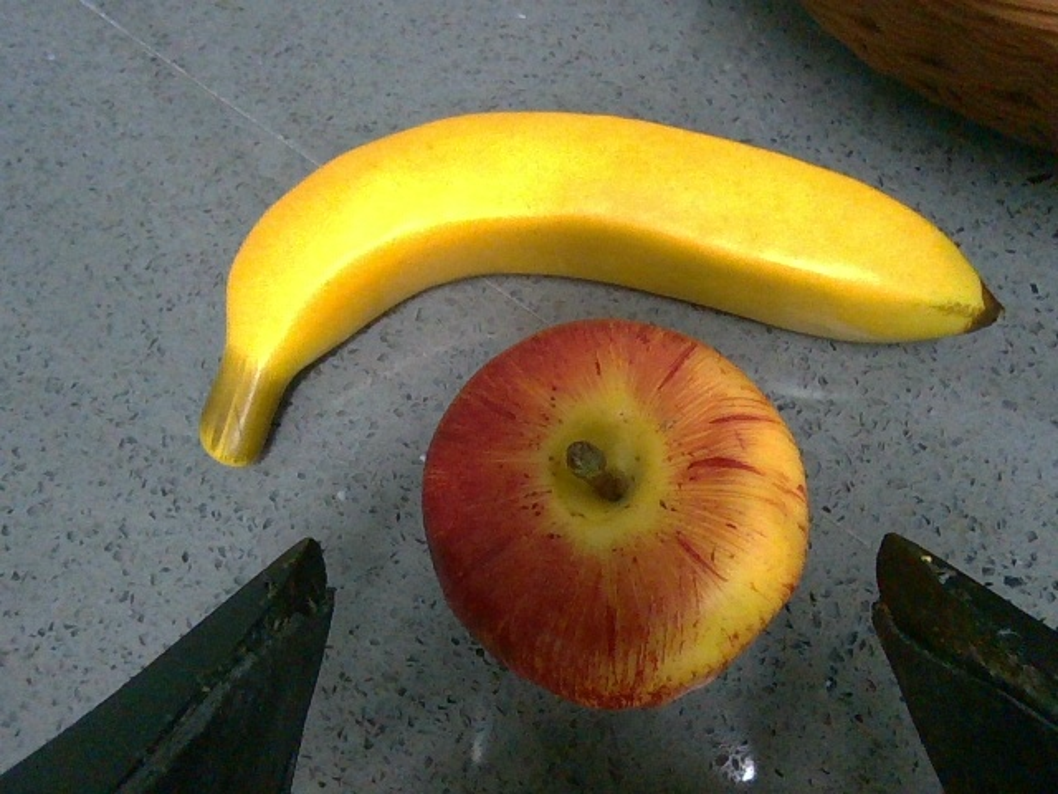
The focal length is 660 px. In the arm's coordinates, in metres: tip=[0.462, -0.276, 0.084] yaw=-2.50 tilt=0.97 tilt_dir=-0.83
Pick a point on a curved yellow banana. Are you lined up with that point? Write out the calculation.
Curved yellow banana: at (595, 205)
Going straight down, the gripper lands at: (586, 545)
Gap right in the picture: about 0.003 m
Gap up in the picture: about 0.083 m
Picture right, in the arm's axes = (cos(yaw), sin(yaw)) = (cos(-2.50), sin(-2.50)) = (-0.801, -0.598)
Picture up, in the arm's axes = (-sin(yaw), cos(yaw)) = (0.598, -0.801)
Move = gap right * picture right + gap up * picture up = 0.003 * (-0.801, -0.598) + 0.083 * (0.598, -0.801) = (0.047, -0.068) m
Goal = tip + move = (0.462, -0.276) + (0.047, -0.068) = (0.509, -0.344) m
Length of the move = sqrt(0.047^2 + (-0.068)^2) = 0.083 m
Lined up (within 0.02 m)? 0.083 >= 0.02, so no
